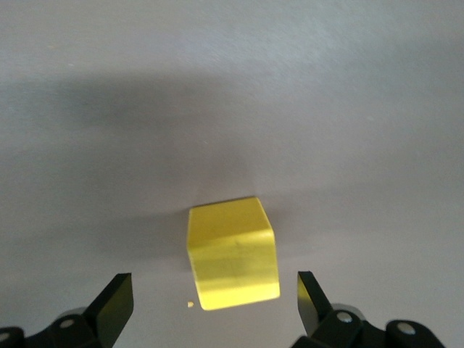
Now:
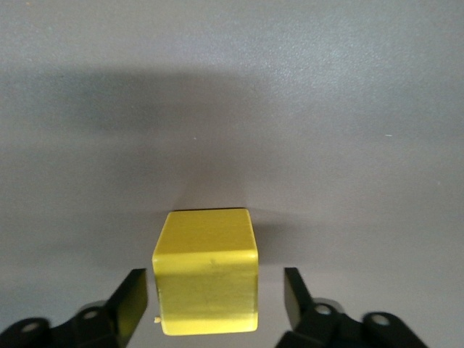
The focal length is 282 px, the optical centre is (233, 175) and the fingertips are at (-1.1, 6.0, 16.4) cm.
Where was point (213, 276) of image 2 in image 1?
[239, 255]
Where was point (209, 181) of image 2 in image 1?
[221, 177]
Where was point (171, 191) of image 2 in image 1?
[188, 190]
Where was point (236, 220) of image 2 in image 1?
[250, 207]
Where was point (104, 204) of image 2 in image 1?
[131, 208]
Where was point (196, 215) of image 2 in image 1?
[215, 208]
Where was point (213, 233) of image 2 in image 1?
[232, 220]
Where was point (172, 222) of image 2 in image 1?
[195, 216]
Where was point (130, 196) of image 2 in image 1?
[153, 199]
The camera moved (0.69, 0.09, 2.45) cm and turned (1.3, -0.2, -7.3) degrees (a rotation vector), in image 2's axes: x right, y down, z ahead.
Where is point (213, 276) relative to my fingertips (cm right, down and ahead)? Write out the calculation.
In image 1: (239, 255)
Lens distortion: small
Without the rotation = (239, 255) rotated by (-1.3, 0.2, 7.3) degrees = (229, 262)
Shift in x = 229 − 213 = 16 px
Pixels from centre = 229 − 233 = -4 px
Depth = (focal length × move right − pixels from centre × move ahead) / shift = (282 × 0.69 − (-4) × 2.45) / 16 = (194.58 − (-9.8)) / 16 = 204.38 / 16 = 12.8 cm
Right of the camera = (x − centre x) × depth / focal length = (213 − 233) × 12.8 / 282 = -0.9 cm
Down from the camera = (y − centre y) × depth / focal length = (276 − 175) × 12.8 / 282 = 4.6 cm
Offset = (right, down, depth) − fingertips = (-0.9, 4.6, 12.8) − (-1.1, 6.0, 16.4) = (0.2, -1.4, -3.6) cm
Would the fingertips close on that exact spot? maybe
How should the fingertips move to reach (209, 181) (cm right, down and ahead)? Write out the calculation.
In image 1: (221, 177)
Lens distortion: small, but the point shifts too little to triangulate reliably
Depth by eye ≈ 17.1 cm
Right of the camera = (x − centre x) × depth / focal length = (209 − 233) × 17.1 / 282 = -1.5 cm
Down from the camera = (y − centre y) × depth / focal length = (181 − 175) × 17.1 / 282 = 0.4 cm
Offset = (right, down, depth) − fingertips = (-1.5, 0.4, 17.1) − (-1.1, 6.0, 16.4) = (-0.4, -5.6, 0.7) cm
Would the fingertips close on that exact spot? no
